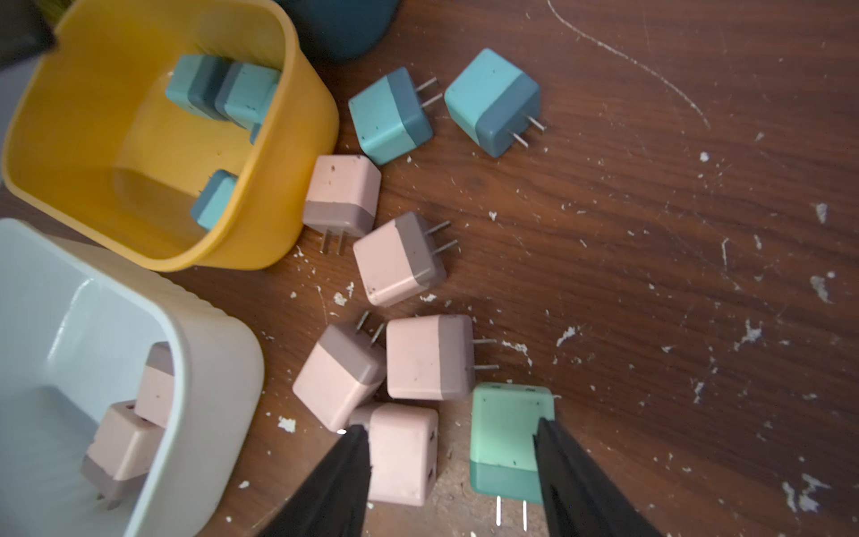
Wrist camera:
<question>In image terms, is the mint plug seen at 507,432 left of the end effector?</question>
<answer>No.</answer>
<question>Estimate the sideways and vertical offset of the pink plug seen at 404,450 from the gripper's line of sight.</question>
<answer>0.8 in left, 2.6 in down.</answer>
<question>Approach-axis distance from fingertips to the mint plug seen at 507,432, please.</question>
<answer>1.6 in.</answer>
<question>Project the fingertip-to-pink plug seen at 404,450 vector onto the approach axis: how long is it?</question>
<answer>1.6 in.</answer>
